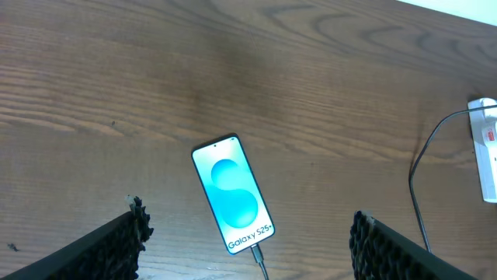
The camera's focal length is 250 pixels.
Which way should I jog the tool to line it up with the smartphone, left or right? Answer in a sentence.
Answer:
I'd say left.
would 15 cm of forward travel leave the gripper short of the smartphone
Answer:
Yes
